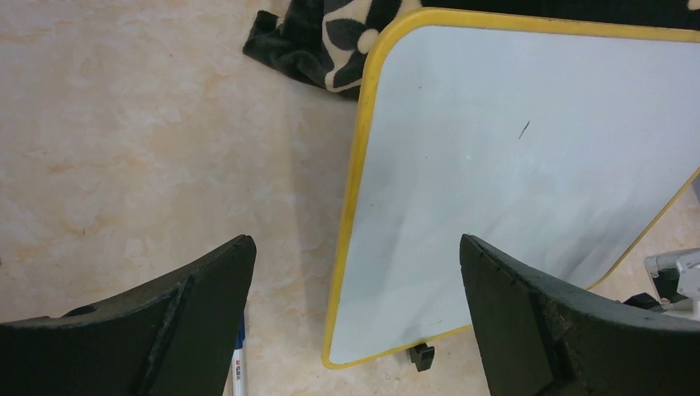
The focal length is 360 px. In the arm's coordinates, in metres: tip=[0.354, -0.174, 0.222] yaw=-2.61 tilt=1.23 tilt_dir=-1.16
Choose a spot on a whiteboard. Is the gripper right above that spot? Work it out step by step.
Whiteboard: pixel (531, 148)
Going straight down, the gripper lands at: (287, 288)
Offset right in the image ≈ 0.112 m
Offset up in the image ≈ 0.065 m
Image right, in the arm's axes = (cos(yaw), sin(yaw)) = (cos(-2.61), sin(-2.61)) = (-0.862, -0.507)
Image up, in the arm's axes = (-sin(yaw), cos(yaw)) = (0.507, -0.862)
Move = offset right · image right + offset up · image up = 0.112 · (-0.862, -0.507) + 0.065 · (0.507, -0.862) = (-0.064, -0.113) m
Goal = tip + move = (0.354, -0.174) + (-0.064, -0.113) = (0.290, -0.287) m
Length of the move = √((-0.064)² + (-0.113)²) = 0.130 m
Lined up (within 0.02 m)? 0.130 ≥ 0.02, so no
